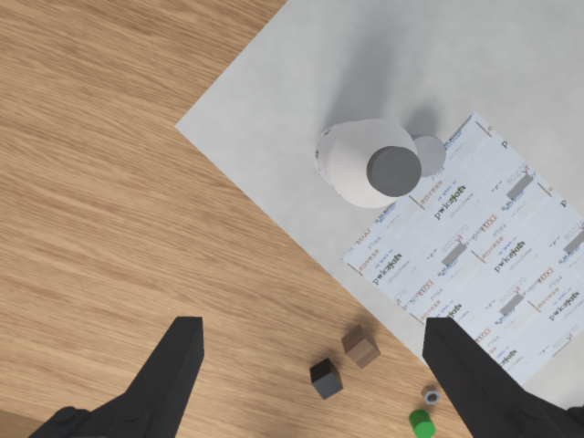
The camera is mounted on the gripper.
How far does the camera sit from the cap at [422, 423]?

43.0 centimetres

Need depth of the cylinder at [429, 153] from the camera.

33.0 centimetres

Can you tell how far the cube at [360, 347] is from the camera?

39.1 centimetres

